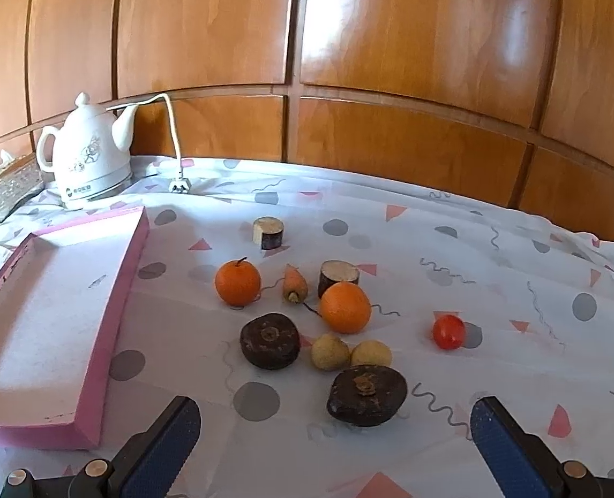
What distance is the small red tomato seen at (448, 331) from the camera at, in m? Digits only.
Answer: 0.24
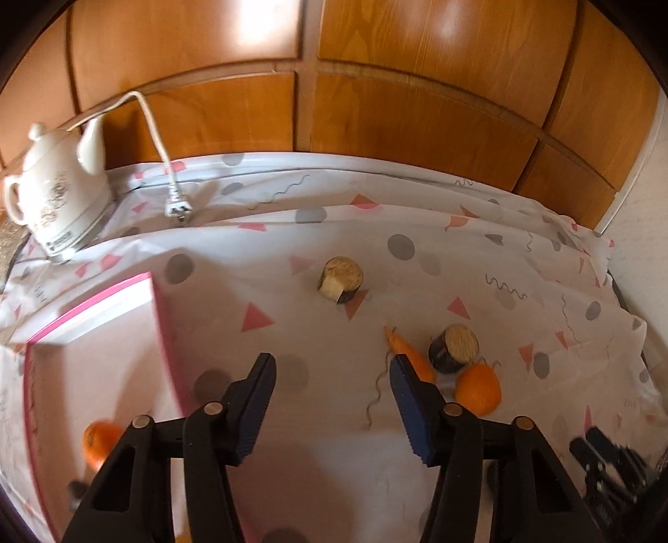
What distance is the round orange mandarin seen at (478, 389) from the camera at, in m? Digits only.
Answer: 0.15
